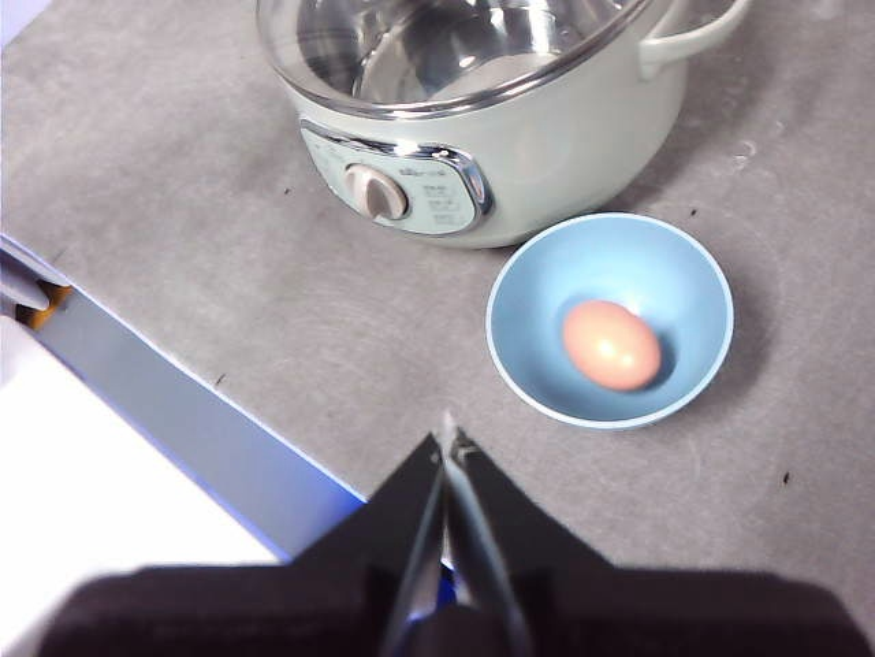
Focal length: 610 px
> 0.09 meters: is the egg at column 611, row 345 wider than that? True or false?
false
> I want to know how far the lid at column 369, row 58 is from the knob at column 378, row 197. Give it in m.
0.144 meters
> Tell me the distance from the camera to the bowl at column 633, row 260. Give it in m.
0.351 meters
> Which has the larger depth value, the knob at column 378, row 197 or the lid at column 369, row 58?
the lid
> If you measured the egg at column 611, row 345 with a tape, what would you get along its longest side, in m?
0.056 meters
